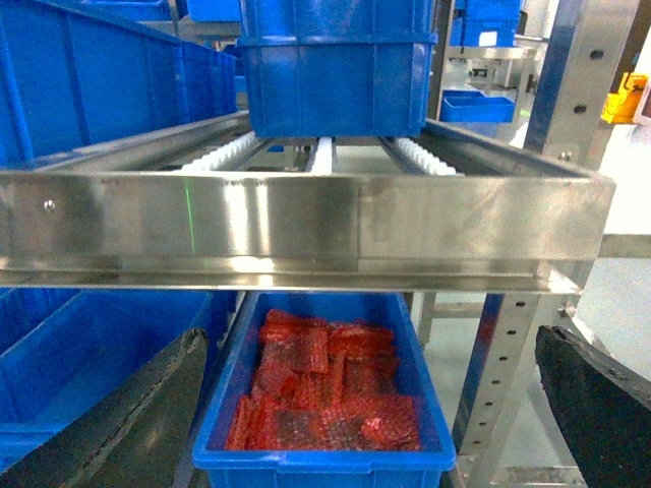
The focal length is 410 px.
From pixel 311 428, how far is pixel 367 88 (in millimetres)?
592

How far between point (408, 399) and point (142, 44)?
2.380 feet

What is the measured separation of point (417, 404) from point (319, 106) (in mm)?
554

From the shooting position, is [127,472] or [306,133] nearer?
[127,472]

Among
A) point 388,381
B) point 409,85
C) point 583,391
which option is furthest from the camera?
point 388,381

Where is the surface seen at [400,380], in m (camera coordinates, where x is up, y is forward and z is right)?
(-0.261, 0.833, 0.138)

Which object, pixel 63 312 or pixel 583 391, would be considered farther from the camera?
pixel 63 312

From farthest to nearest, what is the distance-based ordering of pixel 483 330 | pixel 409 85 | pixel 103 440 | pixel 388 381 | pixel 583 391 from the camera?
pixel 388 381 → pixel 409 85 → pixel 483 330 → pixel 583 391 → pixel 103 440

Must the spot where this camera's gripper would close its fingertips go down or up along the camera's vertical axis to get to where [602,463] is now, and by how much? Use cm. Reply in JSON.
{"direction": "down", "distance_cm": 2.0}

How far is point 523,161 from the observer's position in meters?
0.42

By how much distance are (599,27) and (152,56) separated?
1.982 feet

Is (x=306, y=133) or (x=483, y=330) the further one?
(x=306, y=133)

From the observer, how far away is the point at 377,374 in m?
0.85

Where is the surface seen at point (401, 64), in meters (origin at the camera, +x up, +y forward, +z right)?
(0.329, 0.711, 0.120)

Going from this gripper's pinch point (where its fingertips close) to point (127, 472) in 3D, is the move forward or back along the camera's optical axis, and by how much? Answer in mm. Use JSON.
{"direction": "back", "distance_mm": 33}

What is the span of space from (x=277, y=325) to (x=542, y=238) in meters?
0.69

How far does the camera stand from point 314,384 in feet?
2.56

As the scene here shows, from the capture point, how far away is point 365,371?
846mm

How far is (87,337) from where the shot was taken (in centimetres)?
96.7

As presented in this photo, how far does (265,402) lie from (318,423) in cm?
9.6

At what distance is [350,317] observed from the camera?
97.4cm

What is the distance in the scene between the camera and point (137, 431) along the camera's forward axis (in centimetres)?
7.0

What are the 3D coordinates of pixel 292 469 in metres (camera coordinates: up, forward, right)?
(-0.281, 0.528, -0.052)

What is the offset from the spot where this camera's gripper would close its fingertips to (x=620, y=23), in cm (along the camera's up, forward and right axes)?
(22.8, 26.4, 24.8)

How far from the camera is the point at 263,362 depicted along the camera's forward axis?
83.6 centimetres

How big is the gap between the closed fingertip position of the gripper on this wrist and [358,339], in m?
0.81

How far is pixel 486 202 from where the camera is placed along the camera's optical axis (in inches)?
12.25
